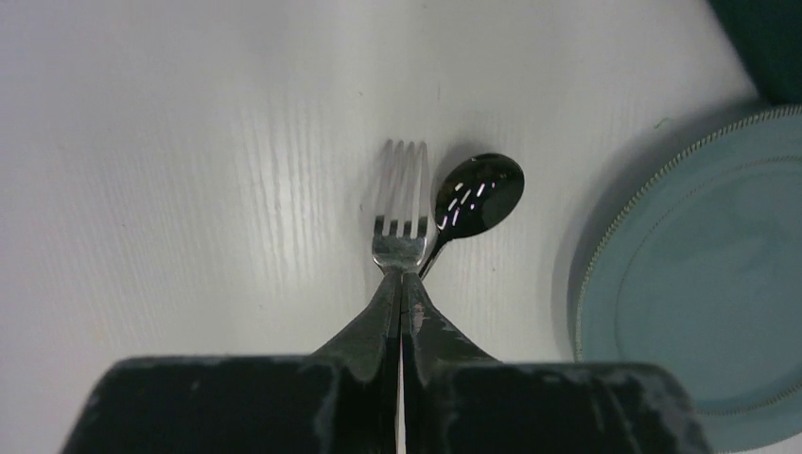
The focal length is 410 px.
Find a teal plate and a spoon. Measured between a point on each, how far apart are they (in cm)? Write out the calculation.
Teal plate: at (688, 305), depth ≈ 24.5 cm
Spoon: at (479, 191), depth ≈ 20.2 cm
Difference across the image ≈ 15.0 cm
Depth difference = 24.5 − 20.2 = 4.3 cm
Straight-line distance = √(difference across the image² + depth difference²) = √(15.0² + 4.3²) = 15.6 cm
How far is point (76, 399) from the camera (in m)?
0.238
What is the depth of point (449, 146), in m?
0.211
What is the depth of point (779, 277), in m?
0.244
